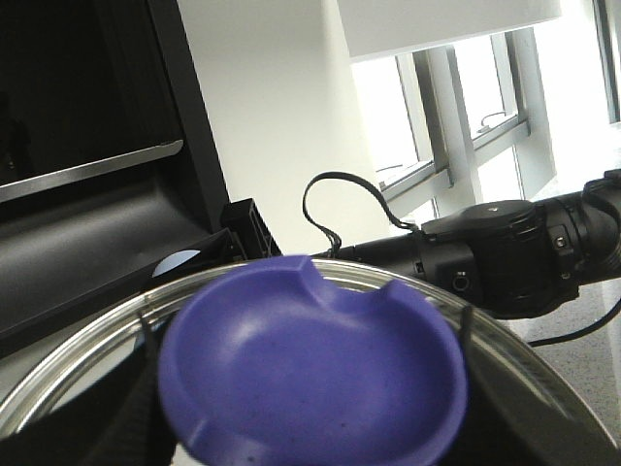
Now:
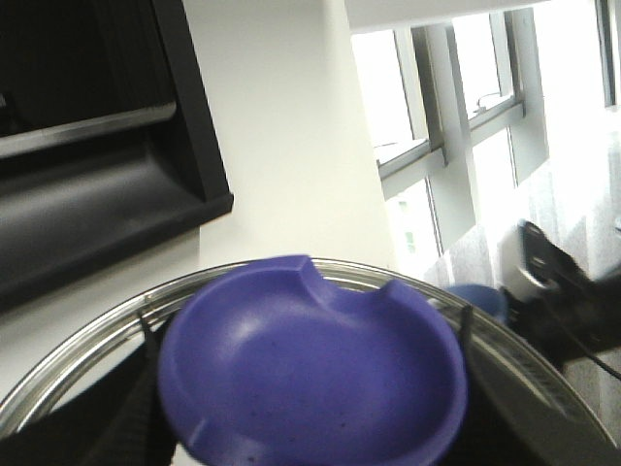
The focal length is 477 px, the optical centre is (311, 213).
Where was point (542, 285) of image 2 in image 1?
moved
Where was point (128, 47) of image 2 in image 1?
[137, 88]
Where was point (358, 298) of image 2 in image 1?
moved
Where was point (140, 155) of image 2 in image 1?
[148, 190]
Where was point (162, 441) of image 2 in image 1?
on the gripper
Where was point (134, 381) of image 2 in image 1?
on the gripper
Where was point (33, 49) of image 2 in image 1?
[47, 94]
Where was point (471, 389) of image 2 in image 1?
on the gripper
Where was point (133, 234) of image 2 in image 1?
[143, 267]
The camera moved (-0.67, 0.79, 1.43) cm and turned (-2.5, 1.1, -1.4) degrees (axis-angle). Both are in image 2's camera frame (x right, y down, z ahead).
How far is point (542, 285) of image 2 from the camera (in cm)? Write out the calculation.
Match in image 1: it moved, so can't triangulate
Depth by eye ~ 39.7 cm
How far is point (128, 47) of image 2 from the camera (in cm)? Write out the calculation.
Match in image 1: (137, 88)
Lens distortion: small
Without the rotation = (137, 88) rotated by (2.5, -1.1, 1.4) degrees = (128, 60)
Parallax in y = 60 - 47 = 13 px
Pixels from centre = 60 - 213 = -153 px
Depth = (focal length * move down - pixels from centre * move ahead) / parallax = (477 * 0.79 - (-153) * 1.43) / 13 = (376.83 - (-218.79)) / 13 = 595.62 / 13 = 45.8 cm
